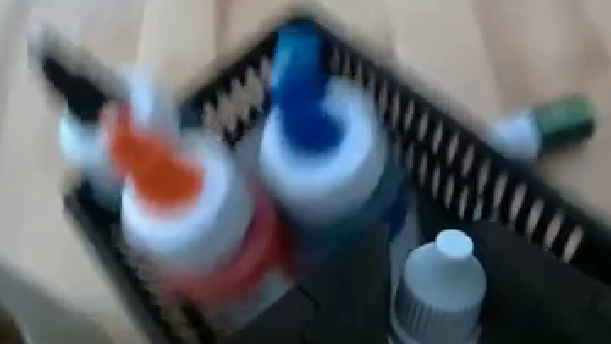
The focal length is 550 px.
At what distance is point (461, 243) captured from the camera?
88 mm

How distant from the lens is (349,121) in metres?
0.128

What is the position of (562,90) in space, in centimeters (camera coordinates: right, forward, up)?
(11.1, 22.2, 3.5)

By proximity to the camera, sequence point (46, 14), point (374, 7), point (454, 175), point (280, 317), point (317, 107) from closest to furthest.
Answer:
point (280, 317), point (317, 107), point (454, 175), point (374, 7), point (46, 14)

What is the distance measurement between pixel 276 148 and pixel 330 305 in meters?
0.065

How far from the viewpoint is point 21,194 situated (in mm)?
284

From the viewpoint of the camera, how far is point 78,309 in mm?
238

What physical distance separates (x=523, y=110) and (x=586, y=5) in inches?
2.67

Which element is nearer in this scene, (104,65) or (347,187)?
(347,187)

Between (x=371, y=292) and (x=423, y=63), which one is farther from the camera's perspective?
(x=423, y=63)

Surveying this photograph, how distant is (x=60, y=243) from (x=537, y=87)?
0.222 m

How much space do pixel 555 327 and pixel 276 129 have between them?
81 mm

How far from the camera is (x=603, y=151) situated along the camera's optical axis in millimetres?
203

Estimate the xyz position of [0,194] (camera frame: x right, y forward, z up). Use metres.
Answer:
(-0.146, 0.288, -0.010)

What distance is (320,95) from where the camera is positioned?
12.5 centimetres

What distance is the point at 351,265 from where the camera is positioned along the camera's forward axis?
8.3 cm

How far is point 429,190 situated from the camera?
20.2 cm

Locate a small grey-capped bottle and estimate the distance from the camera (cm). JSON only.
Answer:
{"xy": [435, 326], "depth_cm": 8.9}
